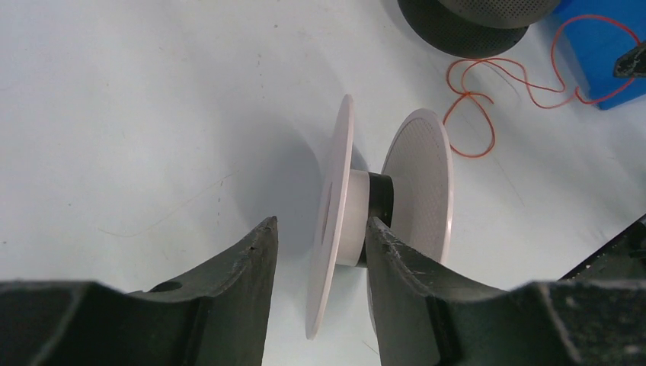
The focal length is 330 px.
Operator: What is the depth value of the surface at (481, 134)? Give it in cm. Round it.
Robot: 42 centimetres.
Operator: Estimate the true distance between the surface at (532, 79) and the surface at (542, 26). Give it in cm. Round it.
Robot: 9 centimetres.
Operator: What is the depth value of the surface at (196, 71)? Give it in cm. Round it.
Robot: 40 centimetres.
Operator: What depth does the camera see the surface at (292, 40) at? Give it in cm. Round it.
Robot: 42 centimetres.
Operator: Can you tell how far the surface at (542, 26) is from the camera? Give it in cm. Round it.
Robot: 46 centimetres.
